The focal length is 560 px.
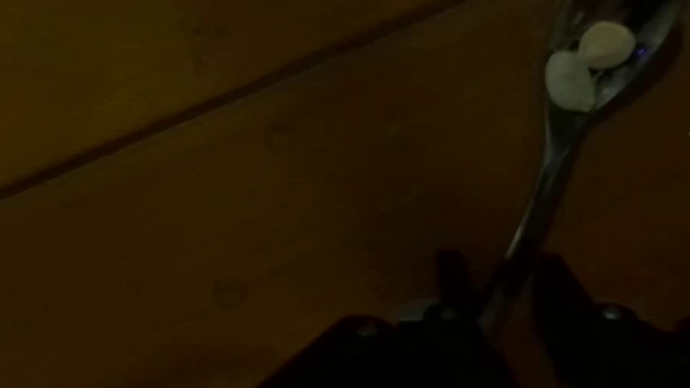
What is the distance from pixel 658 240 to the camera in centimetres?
17.6

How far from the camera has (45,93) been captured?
0.490ft

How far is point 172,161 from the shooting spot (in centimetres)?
15.6

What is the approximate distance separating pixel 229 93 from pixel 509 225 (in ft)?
0.294

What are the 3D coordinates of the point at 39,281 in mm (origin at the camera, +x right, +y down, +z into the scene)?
(-81, 24, 160)

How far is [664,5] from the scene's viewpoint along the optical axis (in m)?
0.154

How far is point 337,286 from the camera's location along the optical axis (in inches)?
6.62

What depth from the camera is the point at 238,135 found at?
156 mm

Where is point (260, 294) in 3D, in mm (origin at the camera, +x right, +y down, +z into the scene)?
(-24, 30, 166)

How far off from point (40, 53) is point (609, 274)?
0.572 ft

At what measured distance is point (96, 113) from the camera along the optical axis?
15.1 centimetres

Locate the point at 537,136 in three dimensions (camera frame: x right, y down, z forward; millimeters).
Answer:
(57, -17, 164)

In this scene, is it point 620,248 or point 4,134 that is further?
point 620,248

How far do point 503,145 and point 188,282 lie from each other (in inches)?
3.89

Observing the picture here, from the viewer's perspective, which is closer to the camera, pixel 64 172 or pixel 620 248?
pixel 64 172

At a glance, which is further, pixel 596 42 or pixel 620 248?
pixel 620 248

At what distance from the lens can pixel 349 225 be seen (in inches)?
6.47

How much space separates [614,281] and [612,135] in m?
0.049

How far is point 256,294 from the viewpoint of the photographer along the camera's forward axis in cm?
16.6

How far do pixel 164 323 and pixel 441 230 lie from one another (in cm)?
8.5

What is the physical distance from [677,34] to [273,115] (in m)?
0.121
